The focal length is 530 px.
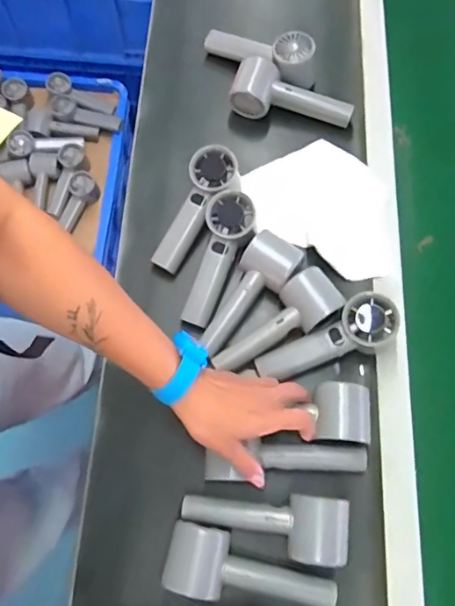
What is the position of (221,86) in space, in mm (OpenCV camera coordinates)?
(-7, -308, 729)

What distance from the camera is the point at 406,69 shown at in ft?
4.224

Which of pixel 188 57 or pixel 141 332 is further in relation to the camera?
pixel 188 57

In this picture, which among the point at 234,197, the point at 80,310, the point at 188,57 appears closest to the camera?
the point at 80,310

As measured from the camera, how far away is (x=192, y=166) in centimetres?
62.6

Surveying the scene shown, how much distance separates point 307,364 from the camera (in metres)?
0.578

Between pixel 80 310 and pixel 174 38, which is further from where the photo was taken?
pixel 174 38

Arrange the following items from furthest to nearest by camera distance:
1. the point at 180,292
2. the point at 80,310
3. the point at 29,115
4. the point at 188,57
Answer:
1. the point at 29,115
2. the point at 188,57
3. the point at 180,292
4. the point at 80,310

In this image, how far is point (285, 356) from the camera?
0.584 metres

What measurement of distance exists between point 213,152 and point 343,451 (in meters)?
0.360

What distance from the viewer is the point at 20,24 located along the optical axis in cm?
113.3

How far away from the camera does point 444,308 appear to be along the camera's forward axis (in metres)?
1.034

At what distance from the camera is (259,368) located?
589 mm

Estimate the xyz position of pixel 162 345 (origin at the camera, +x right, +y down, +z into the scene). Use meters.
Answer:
(-0.055, 0.033, 0.455)

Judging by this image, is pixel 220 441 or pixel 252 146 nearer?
pixel 220 441

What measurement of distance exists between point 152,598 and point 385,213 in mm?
525

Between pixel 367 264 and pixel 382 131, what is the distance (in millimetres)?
217

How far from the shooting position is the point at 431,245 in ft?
3.523

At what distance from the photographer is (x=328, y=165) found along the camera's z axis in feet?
2.240

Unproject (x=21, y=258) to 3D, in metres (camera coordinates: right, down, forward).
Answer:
(-0.142, -0.033, 0.363)

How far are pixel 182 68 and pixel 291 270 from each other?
0.356 m
